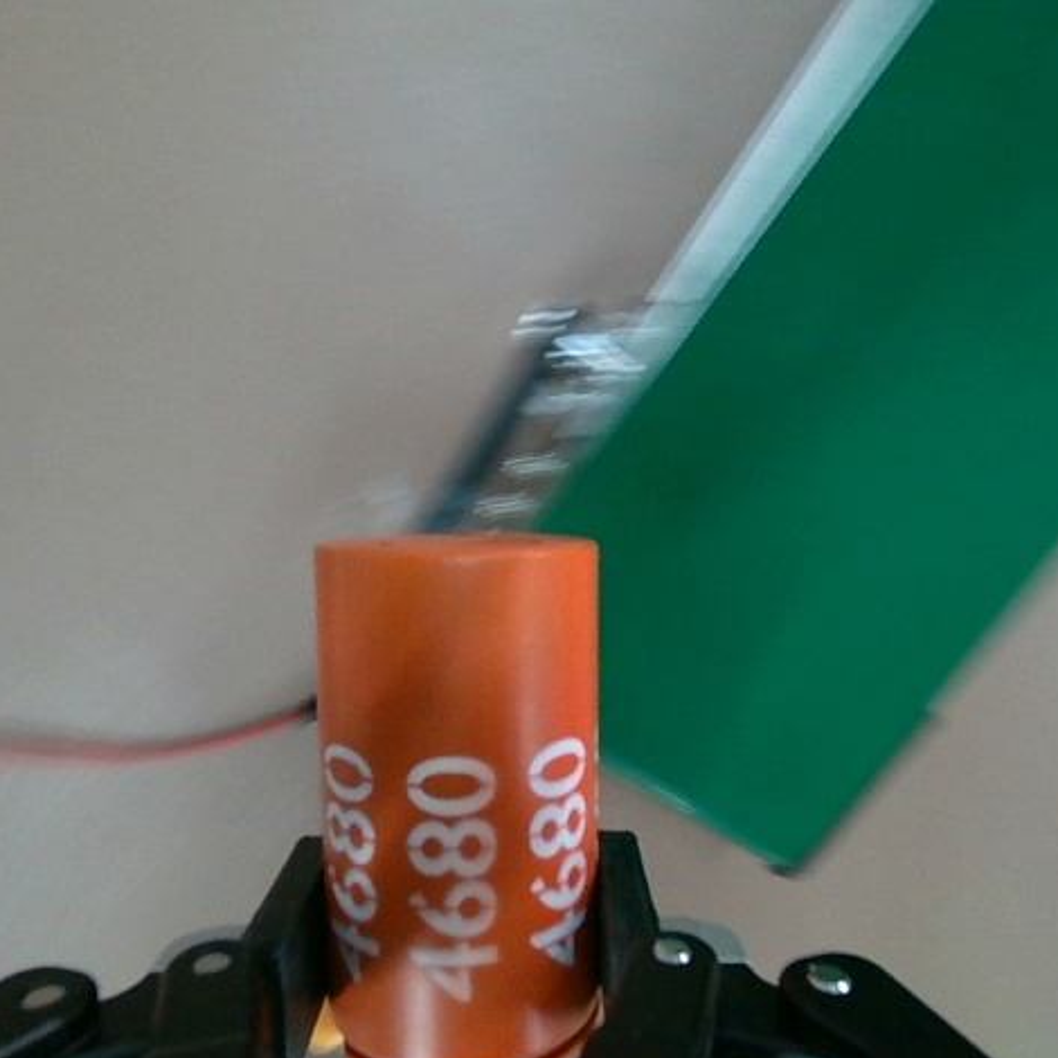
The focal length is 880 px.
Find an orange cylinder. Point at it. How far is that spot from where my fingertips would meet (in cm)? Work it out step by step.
Where the fingertips would meet: at (467, 880), depth ≈ 16.4 cm
Orange cylinder: at (458, 640), depth ≈ 12.1 cm
Ahead = object depth - fingertip depth = 12.1 - 16.4 = -4.3 cm
Right of the fingertips ≈ 0.1 cm
Down from the fingertips ≈ -5.0 cm
Straight-line distance = sqrt(ahead^2 + right^2 + down^2) = sqrt((-4.3)^2 + 0.1^2 + (-5.0)^2) = 6.6 cm
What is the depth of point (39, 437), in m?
0.307
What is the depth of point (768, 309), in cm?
24.8
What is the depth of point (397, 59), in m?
0.282
